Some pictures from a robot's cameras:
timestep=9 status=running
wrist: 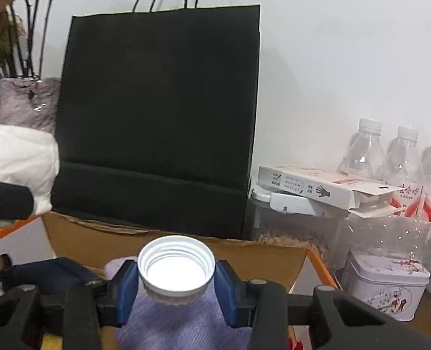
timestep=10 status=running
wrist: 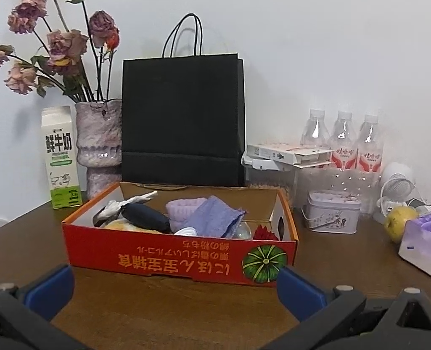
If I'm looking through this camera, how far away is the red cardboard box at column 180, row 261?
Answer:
39.4cm
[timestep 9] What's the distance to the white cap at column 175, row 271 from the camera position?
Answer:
13.7cm
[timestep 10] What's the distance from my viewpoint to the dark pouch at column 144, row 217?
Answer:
44.3cm
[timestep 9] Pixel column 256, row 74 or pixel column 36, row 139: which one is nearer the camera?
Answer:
Pixel column 36, row 139
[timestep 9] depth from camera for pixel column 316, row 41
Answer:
39.8cm
